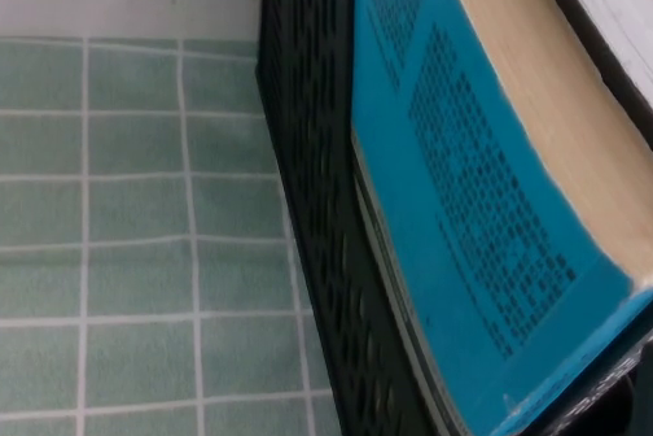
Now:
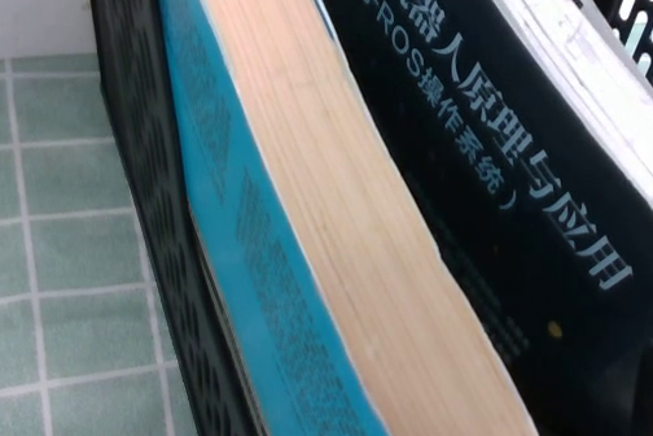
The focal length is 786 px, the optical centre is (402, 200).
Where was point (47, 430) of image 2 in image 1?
[196, 355]
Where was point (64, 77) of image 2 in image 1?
[226, 60]
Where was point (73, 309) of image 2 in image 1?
[224, 254]
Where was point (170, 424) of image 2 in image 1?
[304, 364]
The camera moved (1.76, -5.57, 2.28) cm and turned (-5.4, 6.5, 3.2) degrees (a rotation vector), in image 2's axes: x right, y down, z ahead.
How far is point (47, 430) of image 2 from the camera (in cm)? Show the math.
Same point in image 1: (196, 355)
Lens distortion: small
Without the rotation = (196, 355) rotated by (5.4, -6.5, -3.2) degrees = (109, 297)
Disparity in y = 297 - 430 = -133 px
Pixels from centre = 297 - 200 = 97 px
Depth = (focal length * move down - pixels from centre * move ahead) / disparity = (786 * (-5.57) - 97 * 2.28) / (-133) = (-4378.02 - 221.16) / (-133) = -4599.18 / (-133) = 34.6 cm
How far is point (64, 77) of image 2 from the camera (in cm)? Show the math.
Same point in image 1: (226, 60)
Lens distortion: small
Without the rotation = (226, 60) rotated by (5.4, -6.5, -3.2) degrees = (114, -11)
Disparity in y = -11 - 77 = -88 px
Pixels from centre = -11 - 200 = -211 px
Depth = (focal length * move down - pixels from centre * move ahead) / disparity = (786 * (-5.57) - (-211) * 2.28) / (-88) = (-4378.02 - (-481.08)) / (-88) = -3896.94 / (-88) = 44.3 cm
